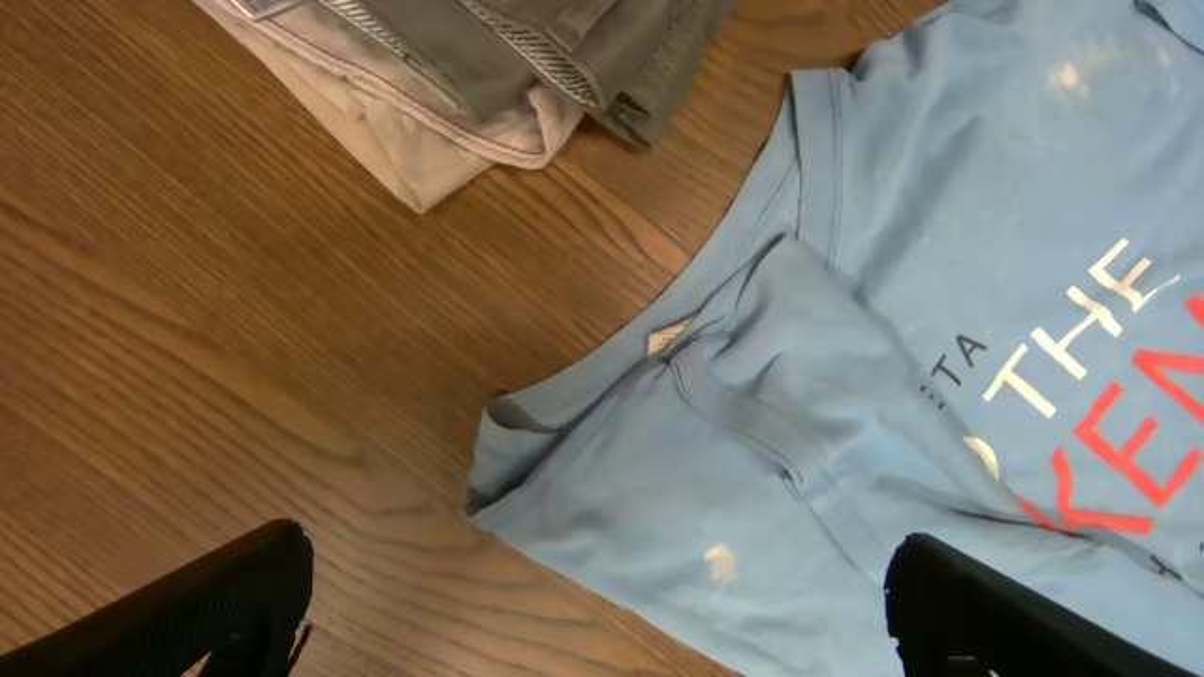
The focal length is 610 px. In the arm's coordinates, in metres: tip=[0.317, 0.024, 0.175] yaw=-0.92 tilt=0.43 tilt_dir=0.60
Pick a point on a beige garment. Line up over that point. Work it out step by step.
Beige garment: pixel (369, 96)
Spot straight below the gripper: (591, 402)
Offset right in the picture: about -0.093 m
Offset up in the picture: about 0.127 m
Picture right, in the arm's axes = (cos(yaw), sin(yaw)) = (cos(-0.92), sin(-0.92)) = (0.606, -0.796)
Picture up, in the arm's axes = (-sin(yaw), cos(yaw)) = (0.796, 0.606)
Move = offset right * picture right + offset up * picture up = -0.093 * (0.606, -0.796) + 0.127 * (0.796, 0.606) = (0.045, 0.151) m
Target = tip + move = (0.317, 0.024) + (0.045, 0.151) = (0.362, 0.175) m
Distance to move = sqrt(0.045^2 + 0.151^2) = 0.158 m
Lined up before the move (within 0.02 m)? 0.158 >= 0.02, so no
